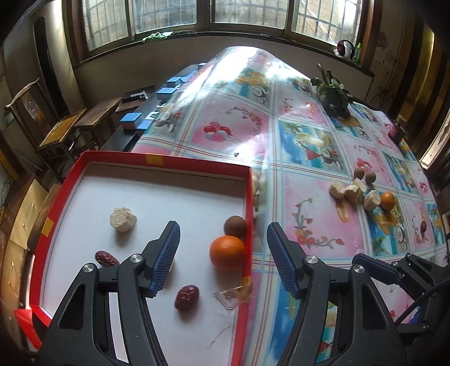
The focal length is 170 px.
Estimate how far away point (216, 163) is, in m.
0.208
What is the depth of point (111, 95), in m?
1.229
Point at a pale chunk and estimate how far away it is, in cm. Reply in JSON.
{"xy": [123, 220], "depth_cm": 16.1}
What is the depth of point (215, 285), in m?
0.149
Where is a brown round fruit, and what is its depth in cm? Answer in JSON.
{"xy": [235, 226], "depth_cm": 16.7}
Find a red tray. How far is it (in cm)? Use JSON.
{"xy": [194, 165], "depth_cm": 21.4}
